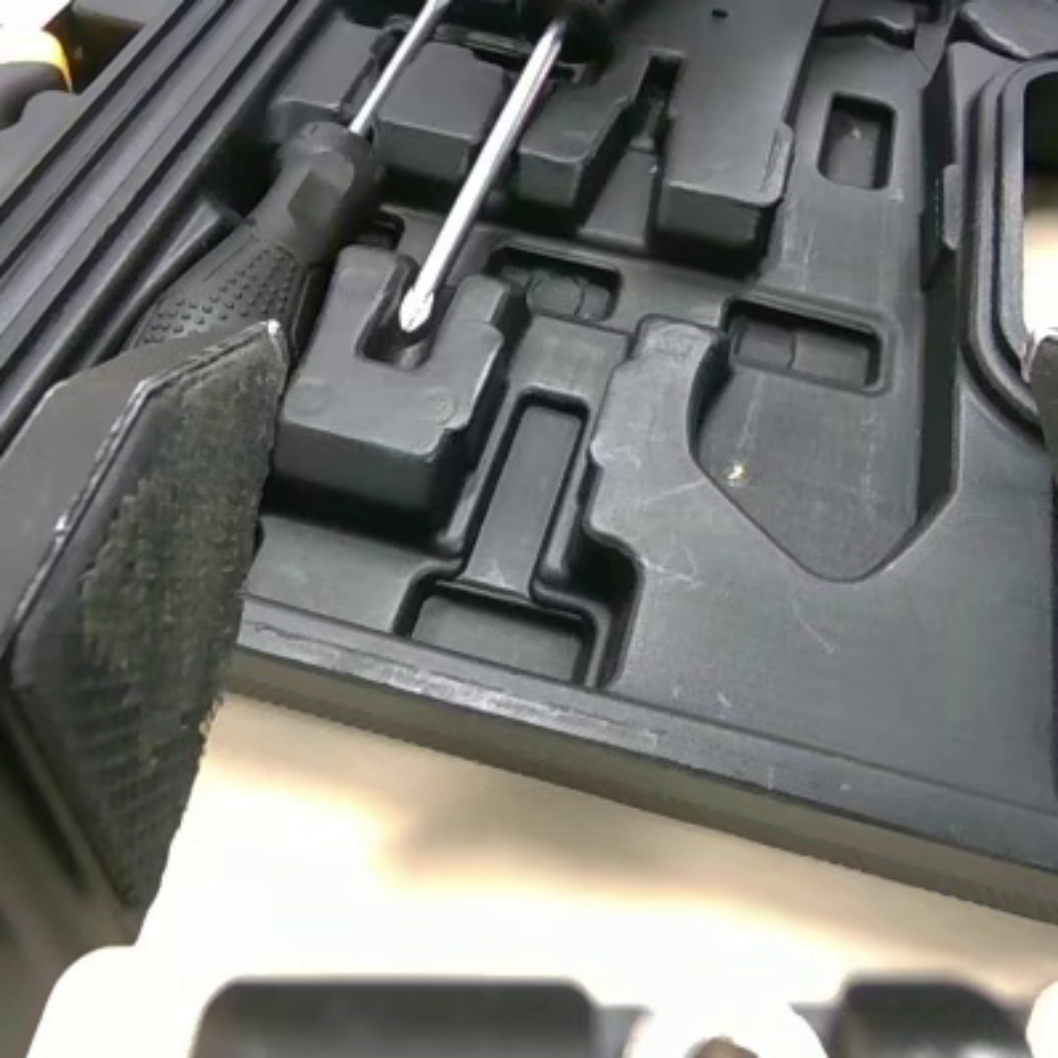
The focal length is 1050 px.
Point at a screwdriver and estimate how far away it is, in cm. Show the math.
Location: (320, 200)
Opposite edges: (287, 143), (370, 210)
Apparent size = √((370 − 287)² + (210 − 143)²) = 107 px
Real size ≈ 1.8 cm
Distance from the camera = focal length × real size / apparent size = 1050 × 1.8 / 107 = 17.7 cm
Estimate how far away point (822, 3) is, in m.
0.234
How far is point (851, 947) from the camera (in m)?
0.139
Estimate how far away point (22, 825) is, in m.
0.061
